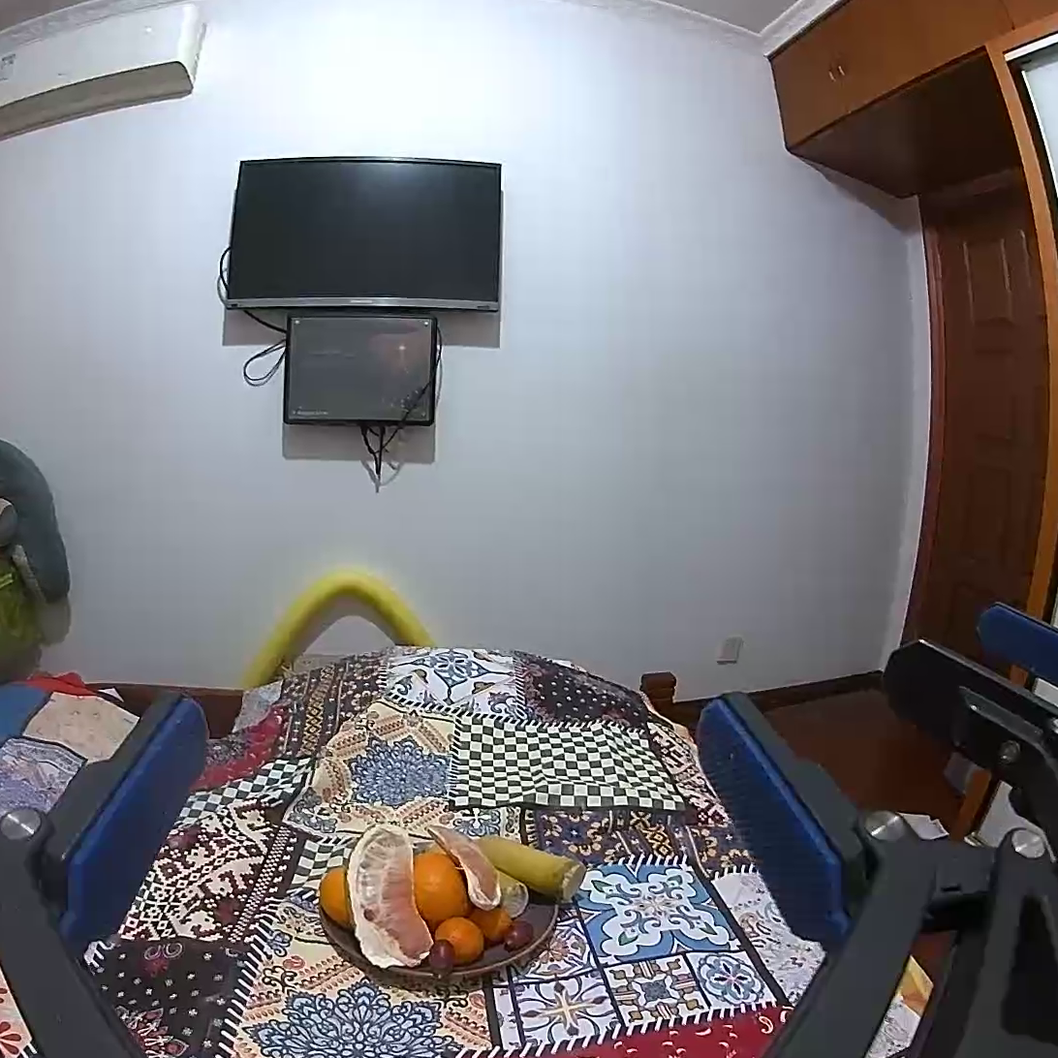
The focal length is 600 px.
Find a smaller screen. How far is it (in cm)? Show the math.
Position in the image: (361, 368)
Edges: (284, 375), (437, 375)
Size in pixels = 437 - 284 = 153 px
True size ~ 40.1 cm
Depth = focal length * true size / size in pixels = 600 * 40.1 / 153 = 157.3 cm
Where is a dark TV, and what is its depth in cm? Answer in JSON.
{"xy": [363, 232], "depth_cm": 143.2}
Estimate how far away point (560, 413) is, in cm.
164.8
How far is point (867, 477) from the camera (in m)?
1.824
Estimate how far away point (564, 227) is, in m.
1.552
